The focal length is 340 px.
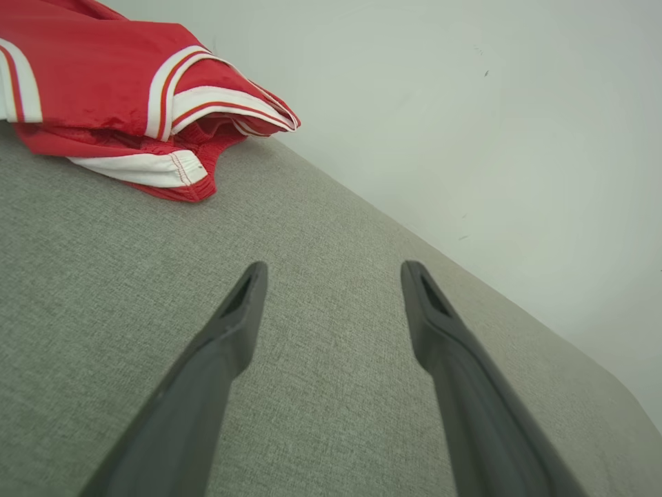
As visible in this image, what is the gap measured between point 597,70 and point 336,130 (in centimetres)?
42.0

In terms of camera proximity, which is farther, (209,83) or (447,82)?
(447,82)

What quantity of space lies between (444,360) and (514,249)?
0.670 m

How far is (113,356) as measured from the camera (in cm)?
15.0

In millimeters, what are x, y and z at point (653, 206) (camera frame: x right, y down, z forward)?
(594, -78, 587)

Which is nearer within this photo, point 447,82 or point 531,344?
point 531,344

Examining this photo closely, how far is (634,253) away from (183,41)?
2.709ft

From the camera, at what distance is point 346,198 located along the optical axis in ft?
1.353

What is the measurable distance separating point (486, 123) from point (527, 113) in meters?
0.065

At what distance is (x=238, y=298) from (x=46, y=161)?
196 millimetres

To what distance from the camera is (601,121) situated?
0.535 metres

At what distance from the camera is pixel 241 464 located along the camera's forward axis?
0.151m

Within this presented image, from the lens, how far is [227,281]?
210 millimetres

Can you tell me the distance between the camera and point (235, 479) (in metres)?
0.146

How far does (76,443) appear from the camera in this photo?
125 millimetres

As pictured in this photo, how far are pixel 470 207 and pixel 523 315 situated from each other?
227 millimetres

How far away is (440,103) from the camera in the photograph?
55.0cm

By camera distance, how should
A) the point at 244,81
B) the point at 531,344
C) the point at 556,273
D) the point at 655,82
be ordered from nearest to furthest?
the point at 244,81 → the point at 531,344 → the point at 655,82 → the point at 556,273

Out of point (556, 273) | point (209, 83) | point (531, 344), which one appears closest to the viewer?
point (209, 83)

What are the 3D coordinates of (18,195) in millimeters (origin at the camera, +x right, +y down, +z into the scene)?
(-171, -29, 174)

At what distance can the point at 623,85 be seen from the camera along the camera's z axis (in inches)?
19.97

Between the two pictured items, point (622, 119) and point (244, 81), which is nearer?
point (244, 81)

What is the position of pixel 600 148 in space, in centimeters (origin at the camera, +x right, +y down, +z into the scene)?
(46.0, -17.1, 55.3)
